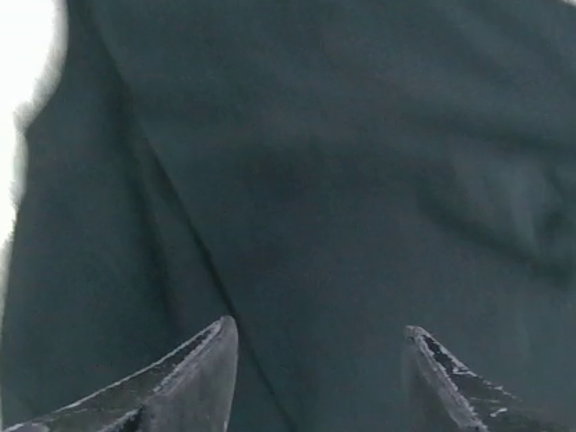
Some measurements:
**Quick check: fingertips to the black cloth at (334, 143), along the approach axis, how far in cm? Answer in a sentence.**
The gripper's remaining advance to be level with the black cloth is 13.7 cm.

